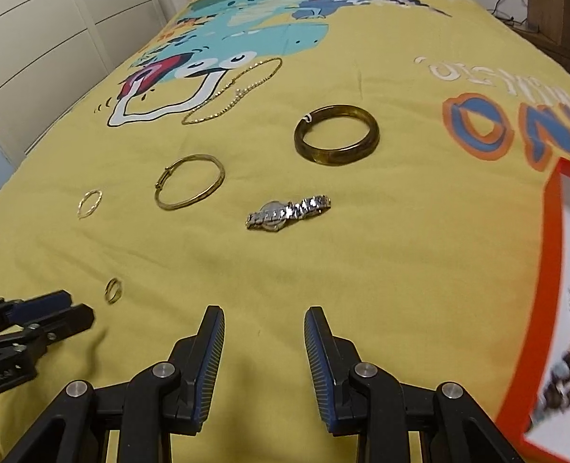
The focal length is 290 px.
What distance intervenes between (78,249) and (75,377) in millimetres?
130

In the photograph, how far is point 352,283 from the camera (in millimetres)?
165

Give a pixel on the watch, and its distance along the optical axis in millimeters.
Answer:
[287, 211], 206 millimeters

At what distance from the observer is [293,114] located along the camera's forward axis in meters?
0.282

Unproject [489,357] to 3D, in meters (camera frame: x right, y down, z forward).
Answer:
(0.114, 0.067, 0.121)

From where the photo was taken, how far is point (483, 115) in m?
0.235

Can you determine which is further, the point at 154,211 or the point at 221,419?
the point at 154,211

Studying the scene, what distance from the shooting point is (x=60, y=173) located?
1.182 ft

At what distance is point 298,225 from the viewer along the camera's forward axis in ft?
0.653

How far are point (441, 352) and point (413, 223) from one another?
0.278 ft

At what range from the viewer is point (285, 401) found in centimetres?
13.2

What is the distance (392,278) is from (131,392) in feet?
0.474

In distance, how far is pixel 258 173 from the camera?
241mm

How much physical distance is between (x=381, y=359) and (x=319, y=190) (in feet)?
0.411

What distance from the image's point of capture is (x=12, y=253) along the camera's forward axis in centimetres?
27.5

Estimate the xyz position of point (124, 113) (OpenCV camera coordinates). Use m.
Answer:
(-0.266, -0.202, 0.414)

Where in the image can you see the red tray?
(554,275)

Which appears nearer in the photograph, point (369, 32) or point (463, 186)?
point (463, 186)

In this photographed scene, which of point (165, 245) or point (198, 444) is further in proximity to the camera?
point (165, 245)
